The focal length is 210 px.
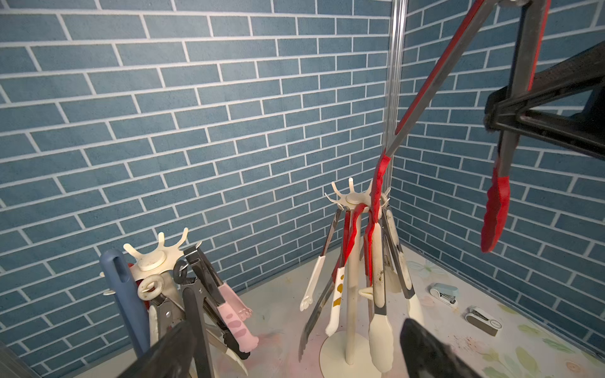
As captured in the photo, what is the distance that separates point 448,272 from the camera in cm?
69.5

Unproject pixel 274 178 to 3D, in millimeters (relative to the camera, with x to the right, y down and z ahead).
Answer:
(-68, -68, 666)

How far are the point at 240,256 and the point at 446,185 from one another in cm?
71.4

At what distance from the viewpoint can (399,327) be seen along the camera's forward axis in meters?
0.55

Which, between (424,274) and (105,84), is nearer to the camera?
(105,84)

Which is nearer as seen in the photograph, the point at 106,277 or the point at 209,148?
the point at 106,277

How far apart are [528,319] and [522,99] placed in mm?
743

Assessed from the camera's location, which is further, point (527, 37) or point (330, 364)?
point (330, 364)

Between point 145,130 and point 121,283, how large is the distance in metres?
0.39

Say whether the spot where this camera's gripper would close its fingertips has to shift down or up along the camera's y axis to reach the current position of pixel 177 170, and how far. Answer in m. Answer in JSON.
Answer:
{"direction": "up", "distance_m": 0.125}

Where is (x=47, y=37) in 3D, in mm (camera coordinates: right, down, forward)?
(-430, -269, 368)

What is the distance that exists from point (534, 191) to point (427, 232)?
328mm

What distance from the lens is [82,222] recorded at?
1.554 ft

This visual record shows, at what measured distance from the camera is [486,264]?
655mm

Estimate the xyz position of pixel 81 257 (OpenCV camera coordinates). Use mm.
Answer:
(-500, 119, 493)

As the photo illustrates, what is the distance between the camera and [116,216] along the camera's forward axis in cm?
50.0

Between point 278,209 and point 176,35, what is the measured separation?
1.590 ft

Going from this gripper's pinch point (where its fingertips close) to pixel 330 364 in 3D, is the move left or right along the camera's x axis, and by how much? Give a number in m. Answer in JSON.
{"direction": "right", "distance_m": 0.080}

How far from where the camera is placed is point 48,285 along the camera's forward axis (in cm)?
48.0

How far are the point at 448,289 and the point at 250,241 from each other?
1.954 ft

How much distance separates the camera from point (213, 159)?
1.843ft

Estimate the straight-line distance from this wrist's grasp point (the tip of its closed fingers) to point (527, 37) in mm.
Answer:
213

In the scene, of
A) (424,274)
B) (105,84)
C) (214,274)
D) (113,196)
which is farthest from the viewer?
(424,274)

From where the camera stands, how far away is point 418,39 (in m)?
0.65

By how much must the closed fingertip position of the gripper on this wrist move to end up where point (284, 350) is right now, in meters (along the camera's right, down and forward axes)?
(-0.028, 0.299, 0.441)

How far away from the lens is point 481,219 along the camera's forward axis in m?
0.63

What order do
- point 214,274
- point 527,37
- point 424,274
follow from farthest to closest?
1. point 424,274
2. point 214,274
3. point 527,37
